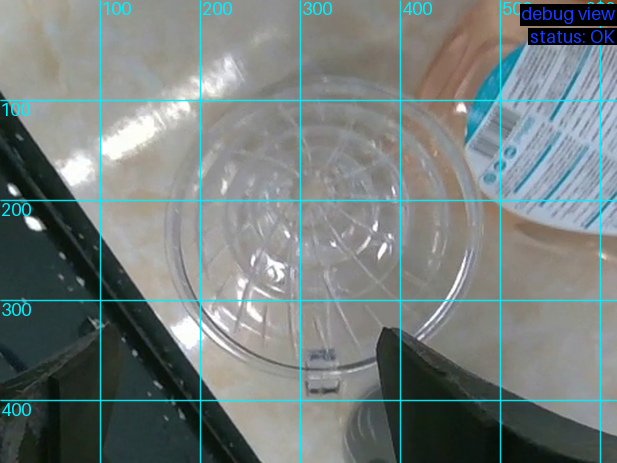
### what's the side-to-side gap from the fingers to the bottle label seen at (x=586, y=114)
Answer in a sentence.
I'd say 4.8 inches to the right.

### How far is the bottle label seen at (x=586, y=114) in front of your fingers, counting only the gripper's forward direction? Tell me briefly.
Looks like 3.3 inches.

